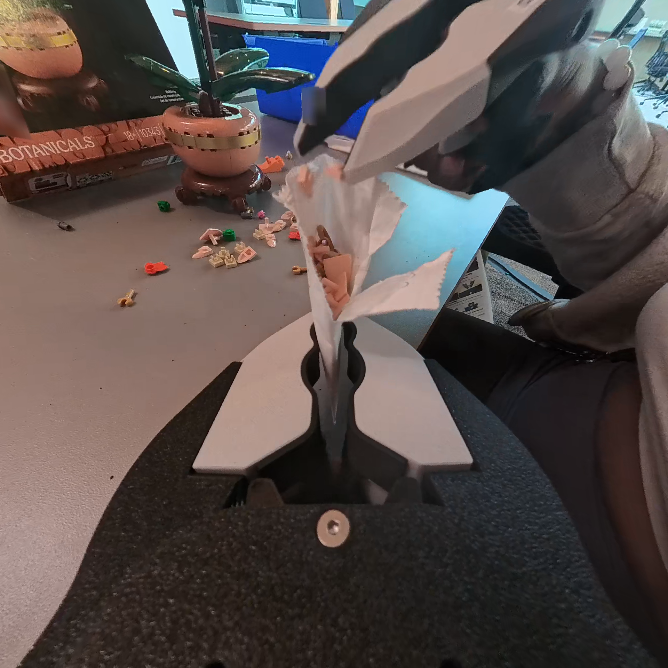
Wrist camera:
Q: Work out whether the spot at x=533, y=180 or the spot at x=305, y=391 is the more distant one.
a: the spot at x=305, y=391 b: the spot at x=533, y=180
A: b: the spot at x=533, y=180
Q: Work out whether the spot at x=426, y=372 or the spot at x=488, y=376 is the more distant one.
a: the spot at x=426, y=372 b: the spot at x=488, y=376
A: b: the spot at x=488, y=376
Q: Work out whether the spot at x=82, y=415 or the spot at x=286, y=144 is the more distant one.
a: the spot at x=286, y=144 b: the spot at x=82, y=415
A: a: the spot at x=286, y=144
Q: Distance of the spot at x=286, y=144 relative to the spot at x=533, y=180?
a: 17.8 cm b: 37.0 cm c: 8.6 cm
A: b: 37.0 cm
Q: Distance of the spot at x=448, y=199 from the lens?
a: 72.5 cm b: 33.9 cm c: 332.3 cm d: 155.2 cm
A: b: 33.9 cm
